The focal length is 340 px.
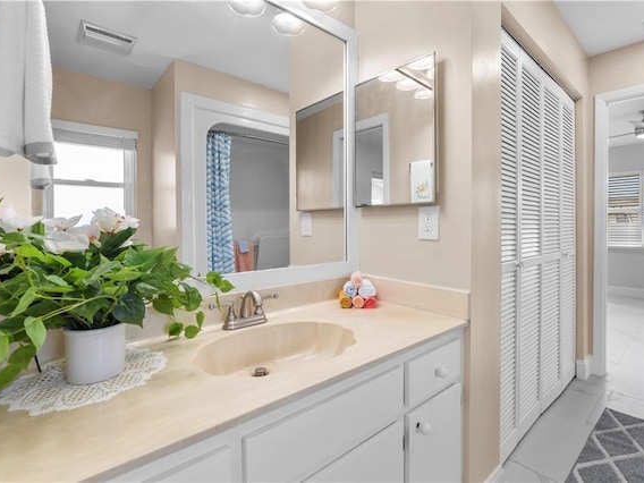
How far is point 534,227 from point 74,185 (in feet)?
7.18

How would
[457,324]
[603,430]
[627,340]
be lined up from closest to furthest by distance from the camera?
[457,324]
[603,430]
[627,340]

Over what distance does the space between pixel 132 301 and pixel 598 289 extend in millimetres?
3149

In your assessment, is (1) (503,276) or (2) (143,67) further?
(1) (503,276)

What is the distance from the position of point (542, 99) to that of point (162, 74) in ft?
6.80

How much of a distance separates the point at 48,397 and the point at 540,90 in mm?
2578

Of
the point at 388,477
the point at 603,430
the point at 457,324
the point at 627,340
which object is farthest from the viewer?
the point at 627,340

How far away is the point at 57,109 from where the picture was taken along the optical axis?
990 mm

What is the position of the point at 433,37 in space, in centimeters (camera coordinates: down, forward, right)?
(-84, 137, 46)

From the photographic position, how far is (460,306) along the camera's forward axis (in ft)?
4.20

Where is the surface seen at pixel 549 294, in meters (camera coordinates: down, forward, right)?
(0.34, 2.11, 1.46)

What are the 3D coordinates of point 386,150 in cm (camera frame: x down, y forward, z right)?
(-42, 154, 30)

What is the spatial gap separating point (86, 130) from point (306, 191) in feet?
2.84

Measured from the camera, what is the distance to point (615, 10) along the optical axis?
6.60ft

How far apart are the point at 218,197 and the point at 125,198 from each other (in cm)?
31

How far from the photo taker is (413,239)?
1460mm

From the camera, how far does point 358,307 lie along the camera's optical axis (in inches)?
58.8

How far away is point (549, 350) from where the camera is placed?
213 cm

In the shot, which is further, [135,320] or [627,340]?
[627,340]

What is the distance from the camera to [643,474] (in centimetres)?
157

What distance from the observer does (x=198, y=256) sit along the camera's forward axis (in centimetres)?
125

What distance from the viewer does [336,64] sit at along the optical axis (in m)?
1.67

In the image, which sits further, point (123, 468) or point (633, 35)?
point (633, 35)
